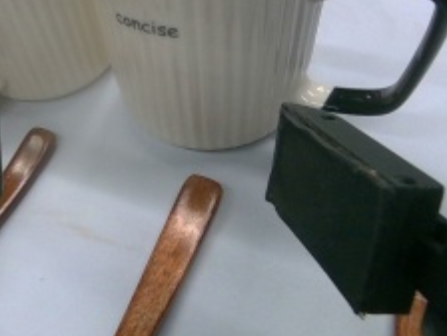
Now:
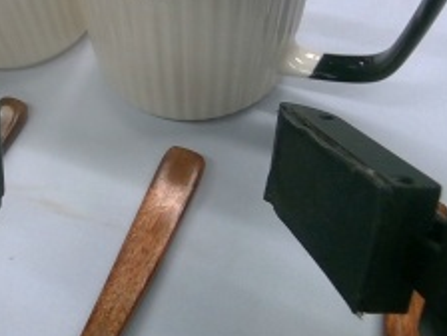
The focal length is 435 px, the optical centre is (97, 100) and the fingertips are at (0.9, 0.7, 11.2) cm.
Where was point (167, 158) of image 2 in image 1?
[186, 185]
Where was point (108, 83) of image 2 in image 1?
[131, 115]
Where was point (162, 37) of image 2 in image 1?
[180, 75]
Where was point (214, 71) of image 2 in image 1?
[229, 105]
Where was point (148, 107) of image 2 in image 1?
[169, 137]
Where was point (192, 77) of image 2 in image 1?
[209, 110]
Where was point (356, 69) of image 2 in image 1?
[364, 102]
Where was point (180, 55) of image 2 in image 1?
[197, 91]
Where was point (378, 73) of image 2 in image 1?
[385, 105]
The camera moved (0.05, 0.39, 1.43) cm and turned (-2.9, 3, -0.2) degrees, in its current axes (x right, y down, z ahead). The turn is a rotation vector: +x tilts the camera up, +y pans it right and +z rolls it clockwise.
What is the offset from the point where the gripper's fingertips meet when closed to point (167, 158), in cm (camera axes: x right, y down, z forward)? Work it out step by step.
Match in image 1: (186, 185)
Lens distortion: small
Without the rotation = (186, 185) rotated by (2.9, -3, 0.2) degrees = (162, 162)
Disparity in x = 162 − 167 = -5 px, too small to triangulate
Depth by eye ≈ 16.5 cm
Right of the camera = (x − centre x) × depth / focal length = (167 − 97) × 16.5 / 435 = 2.7 cm
Down from the camera = (y − centre y) × depth / focal length = (158 − 100) × 16.5 / 435 = 2.2 cm
From the fingertips = (right, down, depth) − fingertips = (2.7, 2.2, 16.5) − (0.9, 0.7, 11.2) = (1.8, 1.5, 5.3) cm
Between the fingers? no
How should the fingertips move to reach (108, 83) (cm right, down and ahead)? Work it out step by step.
Match in image 1: (131, 115)
Lens distortion: small
Without the rotation = (131, 115) rotated by (2.9, -3, 0.2) degrees = (108, 93)
Disparity in y = 93 − 83 = 10 px
Pixels from centre = 93 − 100 = -7 px
Depth = (focal length × move down − pixels from centre × move ahead) / disparity = (435 × 0.39 − (-7) × 1.43) / 10 = (169.65 − (-10.01)) / 10 = 179.66 / 10 = 18.0 cm
Right of the camera = (x − centre x) × depth / focal length = (108 − 97) × 18.0 / 435 = 0.5 cm
Down from the camera = (y − centre y) × depth / focal length = (83 − 100) × 18.0 / 435 = -0.7 cm
From the fingertips = (right, down, depth) − fingertips = (0.5, -0.7, 18.0) − (0.9, 0.7, 11.2) = (-0.4, -1.4, 6.8) cm
Between the fingers? no
